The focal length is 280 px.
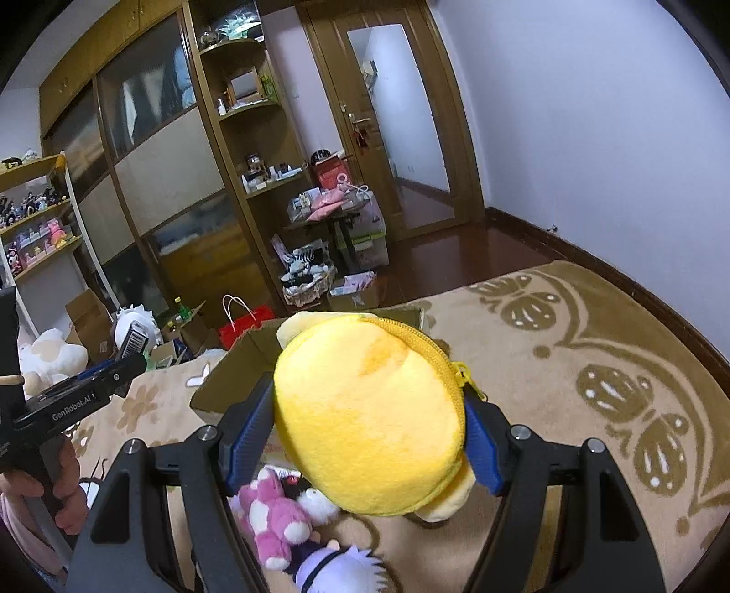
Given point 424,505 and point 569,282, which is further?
point 569,282

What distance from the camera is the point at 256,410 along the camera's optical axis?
8.5 cm

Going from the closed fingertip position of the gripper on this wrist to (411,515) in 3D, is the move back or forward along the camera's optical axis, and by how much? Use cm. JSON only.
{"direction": "forward", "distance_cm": 6.9}

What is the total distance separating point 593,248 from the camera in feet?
3.297

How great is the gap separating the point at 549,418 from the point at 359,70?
2.069 metres

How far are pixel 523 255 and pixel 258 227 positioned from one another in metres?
1.477

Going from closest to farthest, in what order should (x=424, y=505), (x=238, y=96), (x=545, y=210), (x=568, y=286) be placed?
(x=424, y=505)
(x=568, y=286)
(x=238, y=96)
(x=545, y=210)

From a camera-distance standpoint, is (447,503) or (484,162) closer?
(447,503)

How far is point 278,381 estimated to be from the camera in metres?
0.104

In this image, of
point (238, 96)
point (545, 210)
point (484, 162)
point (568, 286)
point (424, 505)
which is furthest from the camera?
point (484, 162)

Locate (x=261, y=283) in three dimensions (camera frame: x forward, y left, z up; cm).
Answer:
(148.9, 57.2, 11.2)

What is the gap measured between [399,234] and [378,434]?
6.658ft

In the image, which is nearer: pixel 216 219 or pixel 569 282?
pixel 569 282

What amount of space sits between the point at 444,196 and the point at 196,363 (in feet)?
6.590

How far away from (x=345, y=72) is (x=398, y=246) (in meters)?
1.335

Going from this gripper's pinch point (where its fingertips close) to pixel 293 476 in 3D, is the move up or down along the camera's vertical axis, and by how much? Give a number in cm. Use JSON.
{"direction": "down", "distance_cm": 13.1}

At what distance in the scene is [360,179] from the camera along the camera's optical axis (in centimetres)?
178.3

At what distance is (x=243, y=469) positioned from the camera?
0.067 meters

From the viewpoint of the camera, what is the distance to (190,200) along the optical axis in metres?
1.170

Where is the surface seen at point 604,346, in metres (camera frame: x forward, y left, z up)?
(0.268, -0.318, -0.058)

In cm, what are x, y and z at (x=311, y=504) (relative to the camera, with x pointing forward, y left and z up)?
(20.1, 4.7, -17.9)

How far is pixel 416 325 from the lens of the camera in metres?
0.291

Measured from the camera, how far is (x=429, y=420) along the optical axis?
0.092 m

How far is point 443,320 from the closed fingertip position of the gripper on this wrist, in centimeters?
31.7

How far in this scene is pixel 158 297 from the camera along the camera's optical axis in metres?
1.501

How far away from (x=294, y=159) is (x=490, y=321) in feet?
4.597

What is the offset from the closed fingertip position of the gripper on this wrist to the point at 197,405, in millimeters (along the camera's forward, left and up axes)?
(133, 190, -79)
